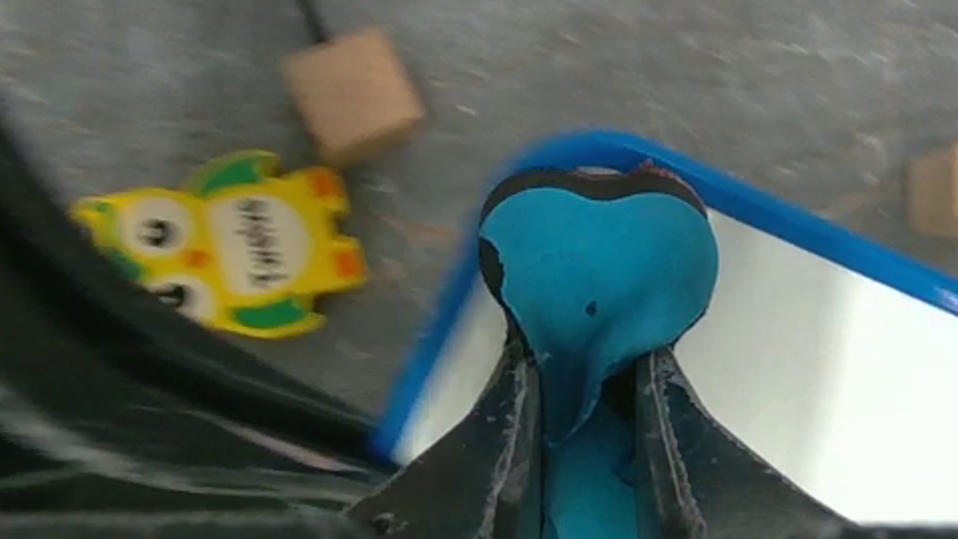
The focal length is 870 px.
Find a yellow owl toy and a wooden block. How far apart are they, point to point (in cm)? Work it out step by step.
Yellow owl toy: pixel (233, 247), depth ≈ 24.9 cm
Wooden block: pixel (349, 87), depth ≈ 25.3 cm
Gap in the image plane ≈ 5.7 cm
Depth gap = 25.3 − 24.9 = 0.4 cm
Total distance = √(gap in the image plane² + depth gap²) = √(5.7² + 0.4²) = 5.7 cm
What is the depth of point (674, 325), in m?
0.132
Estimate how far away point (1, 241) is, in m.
0.116
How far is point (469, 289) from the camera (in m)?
0.160
